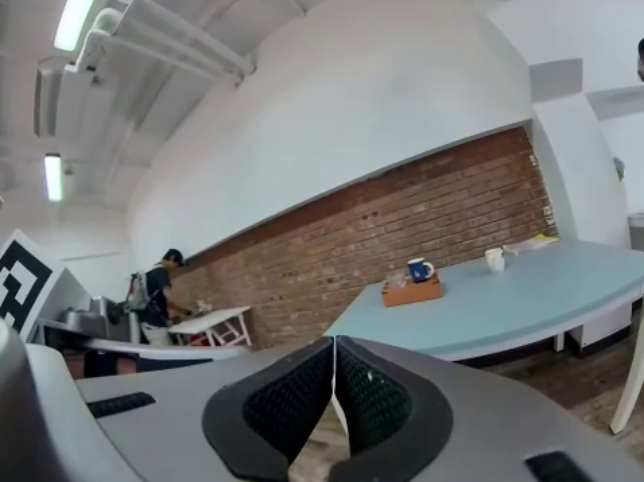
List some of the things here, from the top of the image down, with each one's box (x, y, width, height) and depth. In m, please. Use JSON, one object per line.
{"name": "white mug", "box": [485, 248, 20, 25], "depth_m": 0.705}
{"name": "dark blue mug", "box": [408, 259, 27, 24], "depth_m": 0.761}
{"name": "orange box", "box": [381, 275, 64, 32], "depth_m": 0.728}
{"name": "white table", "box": [170, 307, 82, 39], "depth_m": 1.610}

